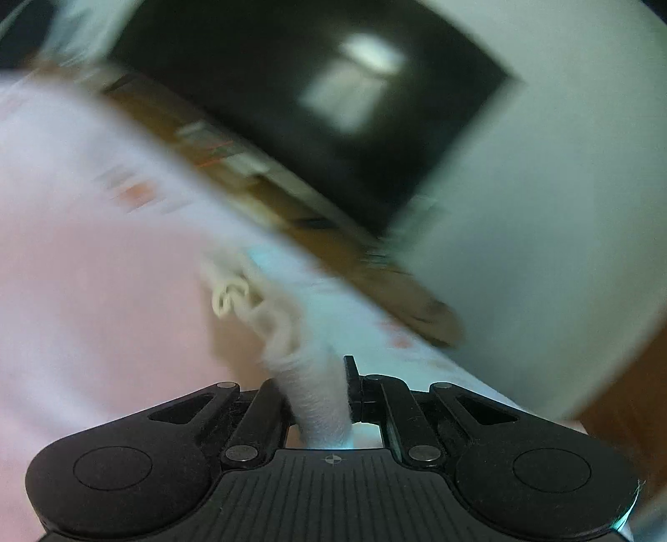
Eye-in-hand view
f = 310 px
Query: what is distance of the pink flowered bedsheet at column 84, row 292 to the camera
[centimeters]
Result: 12 centimeters
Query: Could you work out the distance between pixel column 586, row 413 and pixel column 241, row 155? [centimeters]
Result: 211 centimeters
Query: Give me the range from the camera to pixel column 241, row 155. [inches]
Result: 30 inches
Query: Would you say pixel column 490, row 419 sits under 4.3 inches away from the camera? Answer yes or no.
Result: yes
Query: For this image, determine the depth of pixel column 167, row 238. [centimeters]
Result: 21 centimeters
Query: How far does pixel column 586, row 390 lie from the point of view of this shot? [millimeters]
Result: 1355 millimeters
